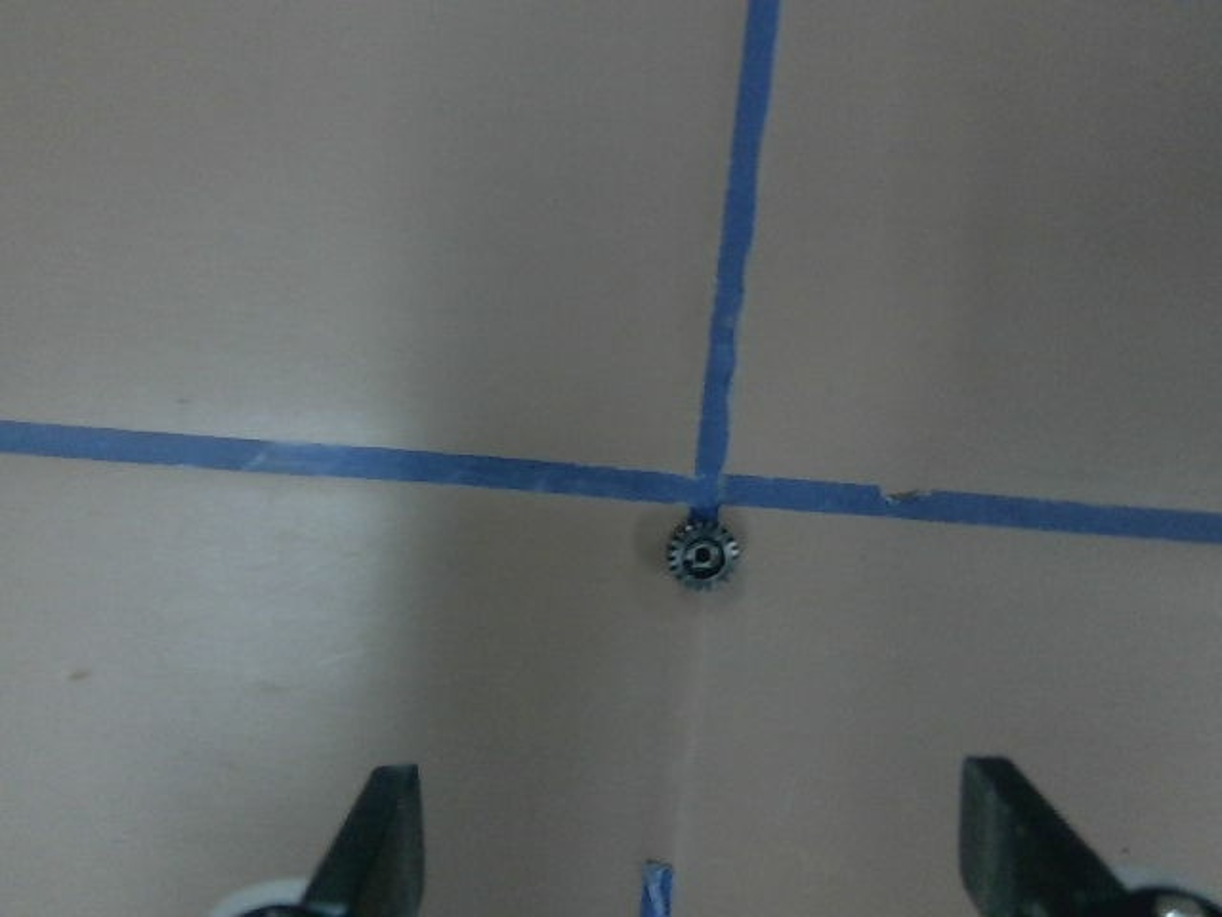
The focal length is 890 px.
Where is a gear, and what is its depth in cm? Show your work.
Location: (701, 553)
Opposite edges: (671, 539), (732, 570)
Span in pixels = √((732 - 671)² + (570 - 539)²) = 68 px
Physical span ≈ 2.1 cm
Depth = focal length × physical span / span in pixels = 890 × 2.1 / 68 = 27.5 cm
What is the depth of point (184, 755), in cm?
28.4
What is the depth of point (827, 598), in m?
0.284
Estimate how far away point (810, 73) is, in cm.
27.0
